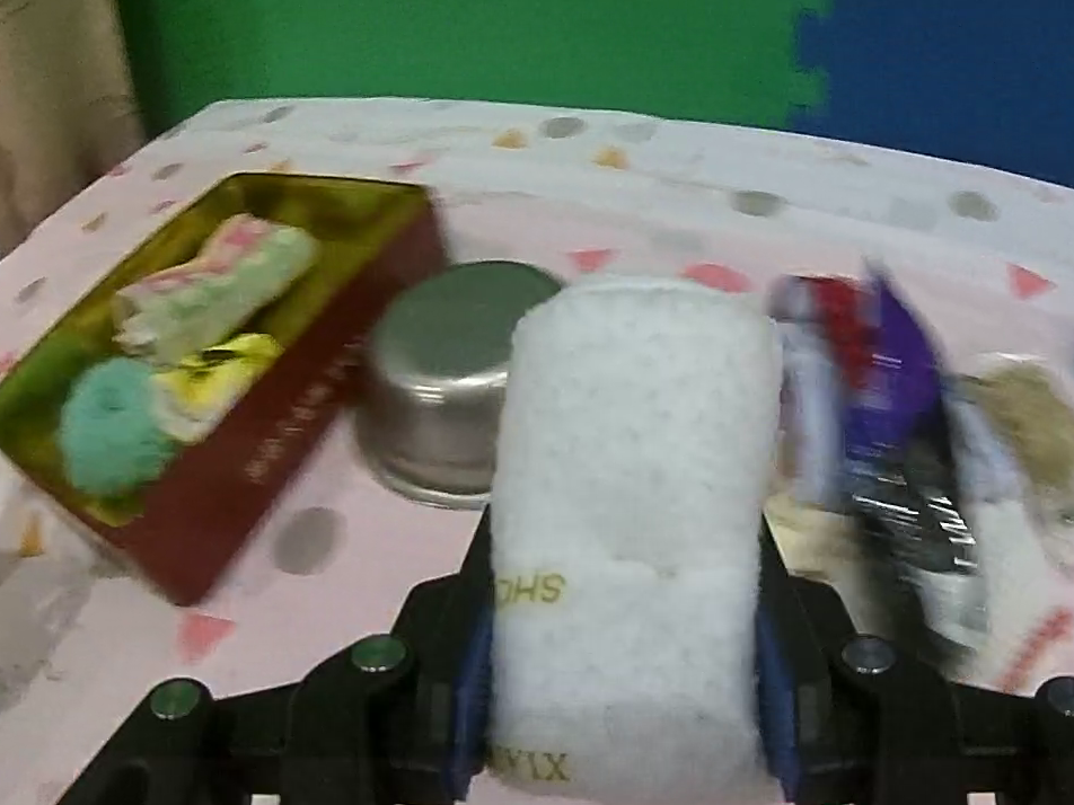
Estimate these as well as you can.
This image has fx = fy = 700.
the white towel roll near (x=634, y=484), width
38 millimeters
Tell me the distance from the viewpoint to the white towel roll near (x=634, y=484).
93 millimeters
